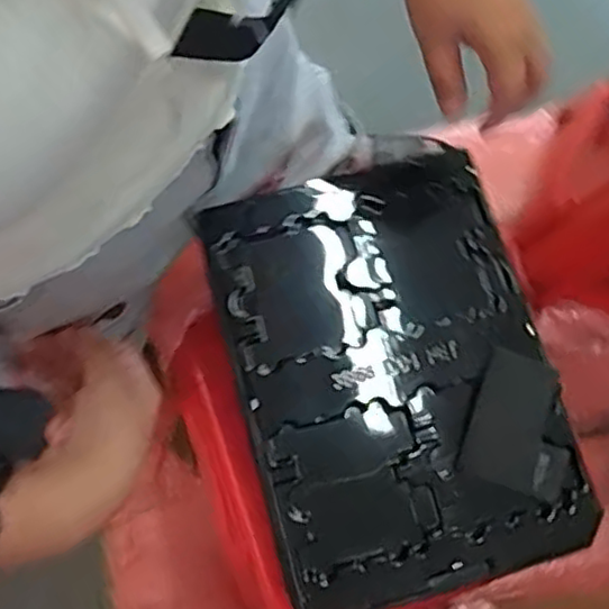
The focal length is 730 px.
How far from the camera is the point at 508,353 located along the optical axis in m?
0.53

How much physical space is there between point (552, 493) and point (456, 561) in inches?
3.16

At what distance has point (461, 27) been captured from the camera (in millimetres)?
410

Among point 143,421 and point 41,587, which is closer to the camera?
point 143,421

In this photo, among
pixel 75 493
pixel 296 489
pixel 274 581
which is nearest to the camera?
pixel 75 493

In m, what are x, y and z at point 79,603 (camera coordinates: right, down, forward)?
(-0.338, 0.446, 1.108)

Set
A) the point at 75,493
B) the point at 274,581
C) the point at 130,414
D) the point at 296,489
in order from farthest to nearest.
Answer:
the point at 274,581 → the point at 296,489 → the point at 130,414 → the point at 75,493

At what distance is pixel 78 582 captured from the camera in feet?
3.65

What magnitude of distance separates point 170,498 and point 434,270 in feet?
2.36

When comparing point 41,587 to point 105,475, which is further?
point 41,587

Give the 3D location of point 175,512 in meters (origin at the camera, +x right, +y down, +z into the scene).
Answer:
(-0.195, 0.313, 1.117)

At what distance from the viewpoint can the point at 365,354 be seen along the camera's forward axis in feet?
1.75

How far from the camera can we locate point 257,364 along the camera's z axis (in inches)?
20.87

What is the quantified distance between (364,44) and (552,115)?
40.7 centimetres

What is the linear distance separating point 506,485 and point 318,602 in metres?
0.15

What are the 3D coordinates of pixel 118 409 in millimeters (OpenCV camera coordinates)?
(-108, 61, 423)

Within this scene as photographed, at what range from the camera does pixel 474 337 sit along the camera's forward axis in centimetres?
53.7

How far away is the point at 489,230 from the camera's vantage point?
1.811ft

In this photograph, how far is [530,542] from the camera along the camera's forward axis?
517 mm

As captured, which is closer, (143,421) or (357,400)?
(143,421)

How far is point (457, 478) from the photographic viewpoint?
52.2 centimetres

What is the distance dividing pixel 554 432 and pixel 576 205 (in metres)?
0.62

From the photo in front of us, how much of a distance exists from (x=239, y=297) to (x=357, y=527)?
0.18 m
